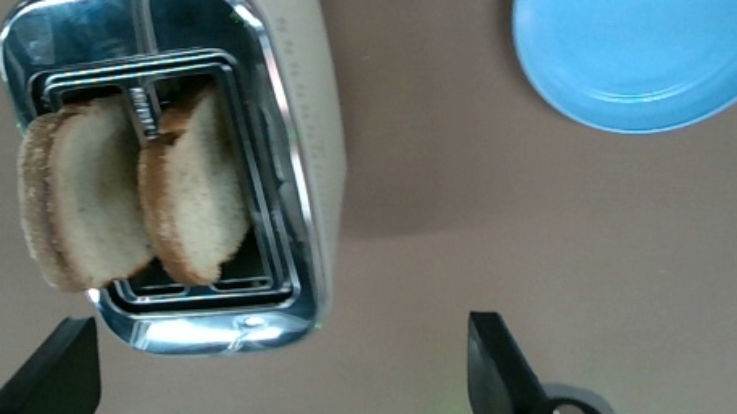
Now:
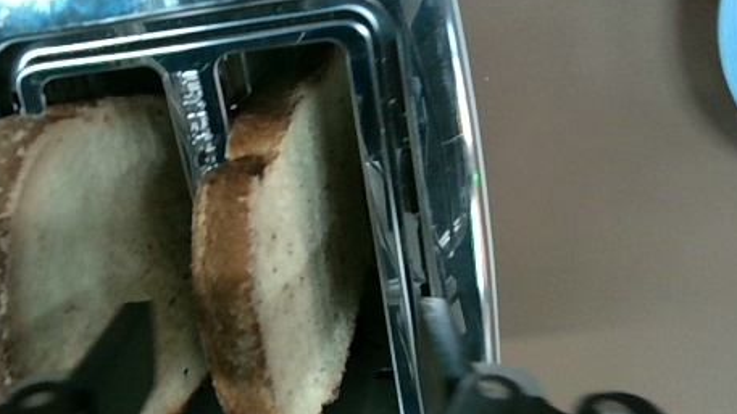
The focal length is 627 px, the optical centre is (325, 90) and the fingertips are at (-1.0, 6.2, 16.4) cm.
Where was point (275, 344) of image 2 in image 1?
[185, 227]
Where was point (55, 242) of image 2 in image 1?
[72, 178]
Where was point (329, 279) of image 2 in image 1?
[229, 195]
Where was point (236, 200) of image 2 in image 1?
[158, 157]
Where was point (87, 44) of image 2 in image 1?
[82, 72]
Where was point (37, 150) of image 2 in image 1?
[60, 133]
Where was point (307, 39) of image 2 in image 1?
[197, 72]
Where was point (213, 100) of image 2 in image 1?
[152, 102]
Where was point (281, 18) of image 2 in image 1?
[183, 60]
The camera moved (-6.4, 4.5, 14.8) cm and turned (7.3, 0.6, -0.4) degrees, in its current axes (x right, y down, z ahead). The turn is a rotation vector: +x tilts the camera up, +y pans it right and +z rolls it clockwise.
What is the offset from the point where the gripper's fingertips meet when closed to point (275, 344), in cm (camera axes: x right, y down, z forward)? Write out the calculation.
Match in image 1: (185, 227)
Lens distortion: small
Without the rotation = (185, 227) rotated by (-7.3, -0.6, 0.4) degrees = (171, 313)
Shift in x = 171 - 275 = -104 px
Pixels from centre = 171 - 325 = -154 px
Depth = (focal length * move right - pixels from centre * move ahead) / shift = (627 * (-6.4) - (-154) * 14.8) / (-104) = (-4012.8 - (-2279.2)) / (-104) = -1733.6 / (-104) = 16.7 cm
Right of the camera = (x - centre x) * depth / focal length = (275 - 325) * 16.7 / 627 = -1.3 cm
Down from the camera = (y - centre y) * depth / focal length = (344 - 90) * 16.7 / 627 = 6.8 cm
From the fingertips = (right, down, depth) - fingertips = (-1.3, 6.8, 16.7) - (-1.0, 6.2, 16.4) = (-0.3, 0.6, 0.3) cm
Between the fingers? yes
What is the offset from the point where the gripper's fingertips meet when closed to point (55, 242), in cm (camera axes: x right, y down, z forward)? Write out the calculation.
Match in image 1: (72, 178)
Lens distortion: small, but the shift is too small to rely on once the turn is undone
Depth ~ 15.4 cm
Right of the camera = (x - centre x) * depth / focal length = (55 - 325) * 15.4 / 627 = -6.6 cm
Down from the camera = (y - centre y) * depth / focal length = (242 - 90) * 15.4 / 627 = 3.7 cm
From the fingertips = (right, down, depth) - fingertips = (-6.6, 3.7, 15.4) - (-1.0, 6.2, 16.4) = (-5.6, -2.5, -1.0) cm
Between the fingers? no
